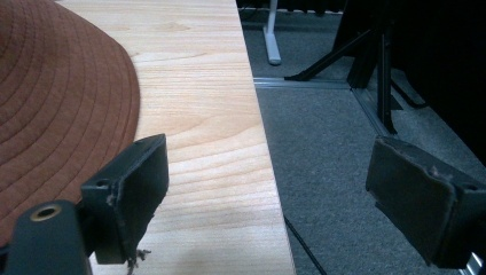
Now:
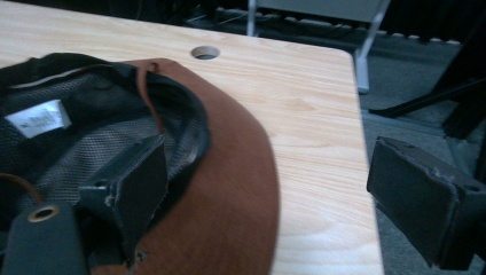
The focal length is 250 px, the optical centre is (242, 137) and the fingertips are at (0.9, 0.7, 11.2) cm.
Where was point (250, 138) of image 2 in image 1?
[96, 51]
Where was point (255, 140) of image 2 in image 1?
[104, 53]
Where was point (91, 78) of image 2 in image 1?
out of view
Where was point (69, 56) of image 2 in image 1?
out of view
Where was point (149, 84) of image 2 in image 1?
out of view
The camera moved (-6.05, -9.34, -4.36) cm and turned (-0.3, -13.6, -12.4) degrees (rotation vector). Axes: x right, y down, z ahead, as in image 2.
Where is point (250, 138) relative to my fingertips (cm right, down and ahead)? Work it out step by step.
Same point in image 1: (96, 51)
Lens distortion: small
Corrected for the turn = (96, 51) rotated by (0.3, 13.6, 12.4) degrees = (186, 37)
Parallax in y = 37 - 138 = -101 px
Pixels from centre = 37 - 137 = -100 px
Depth = (focal length * move down - pixels from centre * move ahead) / parallax = (250 * (-9.34) - (-100) * (-4.36)) / (-101) = (-2335 - 436) / (-101) = -2771 / (-101) = 27.4 cm
Right of the camera = (x - centre x) * depth / focal length = (250 - 242) * 27.4 / 250 = 0.9 cm
Down from the camera = (y - centre y) * depth / focal length = (138 - 137) * 27.4 / 250 = 0.1 cm
From the fingertips = (right, down, depth) - fingertips = (0.9, 0.1, 27.4) - (0.9, 0.7, 11.2) = (0.0, -0.6, 16.2) cm
Between the fingers? no
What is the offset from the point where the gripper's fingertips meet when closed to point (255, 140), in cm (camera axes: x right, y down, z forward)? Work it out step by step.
Same point in image 1: (104, 53)
Lens distortion: small
Corrected for the turn = (104, 53) rotated by (0.3, 13.6, 12.4) degrees = (192, 39)
Parallax in y = 39 - 140 = -101 px
Pixels from centre = 39 - 137 = -98 px
Depth = (focal length * move down - pixels from centre * move ahead) / parallax = (250 * (-9.34) - (-98) * (-4.36)) / (-101) = (-2335 - 427.28) / (-101) = -2762.28 / (-101) = 27.3 cm
Right of the camera = (x - centre x) * depth / focal length = (255 - 242) * 27.3 / 250 = 1.4 cm
Down from the camera = (y - centre y) * depth / focal length = (140 - 137) * 27.3 / 250 = 0.3 cm
From the fingertips = (right, down, depth) - fingertips = (1.4, 0.3, 27.3) - (0.9, 0.7, 11.2) = (0.5, -0.4, 16.1) cm
Between the fingers? no
